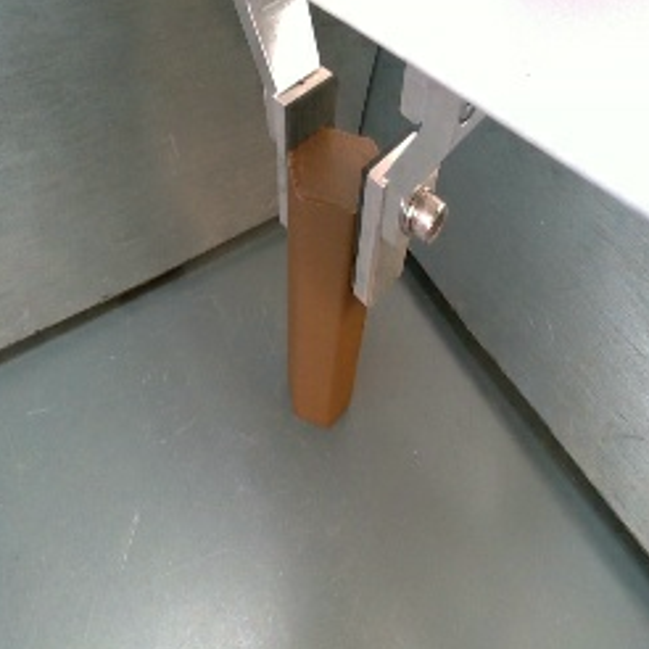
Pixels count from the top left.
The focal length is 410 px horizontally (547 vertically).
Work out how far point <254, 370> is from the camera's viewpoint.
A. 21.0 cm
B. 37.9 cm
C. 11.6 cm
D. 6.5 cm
A. 21.0 cm
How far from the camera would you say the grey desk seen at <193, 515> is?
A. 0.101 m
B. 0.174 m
B. 0.174 m
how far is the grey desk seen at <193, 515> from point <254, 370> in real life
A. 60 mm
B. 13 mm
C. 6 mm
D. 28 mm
A. 60 mm
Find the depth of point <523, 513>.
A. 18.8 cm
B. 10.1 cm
A. 18.8 cm
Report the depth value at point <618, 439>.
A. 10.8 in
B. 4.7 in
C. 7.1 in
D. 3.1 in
C. 7.1 in
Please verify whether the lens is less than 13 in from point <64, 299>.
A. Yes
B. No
A. Yes
